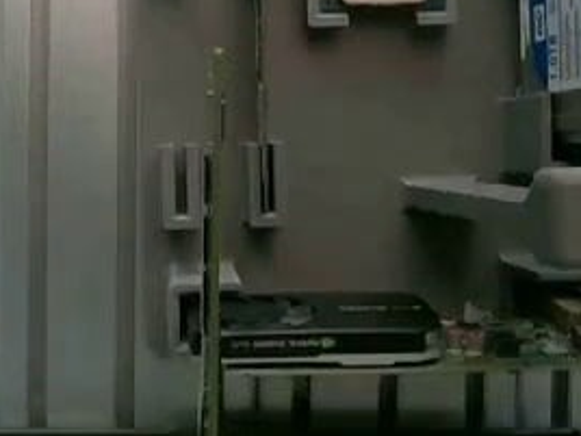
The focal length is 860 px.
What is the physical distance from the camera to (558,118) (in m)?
0.36

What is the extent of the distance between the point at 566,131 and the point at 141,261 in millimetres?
184

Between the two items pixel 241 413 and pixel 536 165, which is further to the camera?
pixel 241 413

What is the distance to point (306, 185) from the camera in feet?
1.25

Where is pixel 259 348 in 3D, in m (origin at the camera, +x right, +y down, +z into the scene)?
(-0.012, 0.046, 0.311)

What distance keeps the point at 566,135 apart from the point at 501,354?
0.09 metres

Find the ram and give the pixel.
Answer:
(213, 259)

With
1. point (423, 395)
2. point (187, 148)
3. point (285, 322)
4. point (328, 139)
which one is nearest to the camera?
point (285, 322)

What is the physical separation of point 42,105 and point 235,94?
3.40 inches

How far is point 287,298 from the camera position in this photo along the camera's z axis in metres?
0.35

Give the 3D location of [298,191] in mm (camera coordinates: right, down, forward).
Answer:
(2, -12, 381)

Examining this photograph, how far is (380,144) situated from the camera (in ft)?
1.27

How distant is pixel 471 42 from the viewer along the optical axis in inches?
15.36

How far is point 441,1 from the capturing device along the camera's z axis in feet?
1.23

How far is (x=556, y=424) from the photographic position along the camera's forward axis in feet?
1.36

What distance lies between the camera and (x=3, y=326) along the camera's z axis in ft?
1.22

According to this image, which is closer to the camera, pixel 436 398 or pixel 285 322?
pixel 285 322

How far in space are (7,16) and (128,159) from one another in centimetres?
8.4
